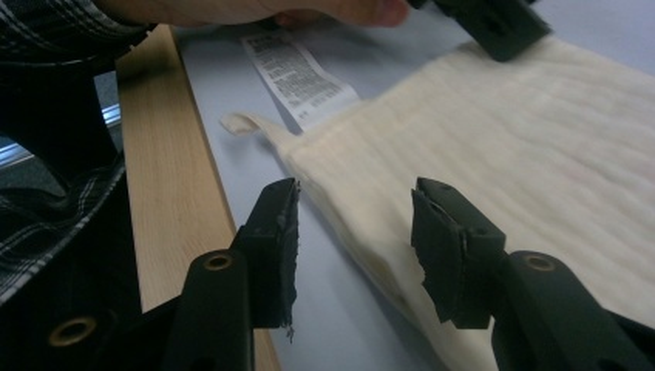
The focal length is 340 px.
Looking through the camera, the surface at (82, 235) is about 22.2 centimeters away.
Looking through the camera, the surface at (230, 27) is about 21.8 centimeters away.
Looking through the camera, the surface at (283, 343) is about 11.4 centimeters away.
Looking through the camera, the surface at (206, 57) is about 20.4 centimeters away.
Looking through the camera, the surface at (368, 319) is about 11.5 centimeters away.
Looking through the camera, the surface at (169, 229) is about 16.3 centimeters away.
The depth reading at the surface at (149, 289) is 14.8 centimeters.
